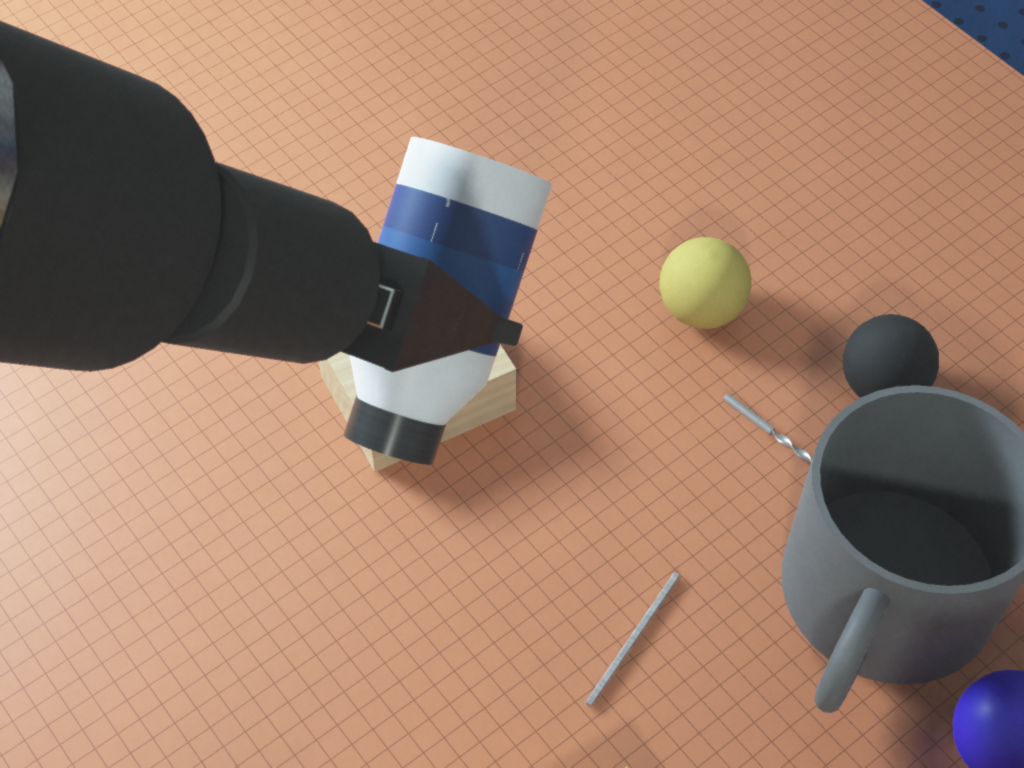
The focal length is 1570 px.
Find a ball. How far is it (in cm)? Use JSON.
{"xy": [705, 283], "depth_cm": 66.2}
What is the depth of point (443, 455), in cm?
65.6
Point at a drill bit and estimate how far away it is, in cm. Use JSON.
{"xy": [765, 426], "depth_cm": 65.9}
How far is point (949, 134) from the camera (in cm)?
75.8
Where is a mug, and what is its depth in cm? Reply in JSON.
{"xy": [915, 521], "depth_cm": 63.3}
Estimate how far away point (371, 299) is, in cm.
37.5
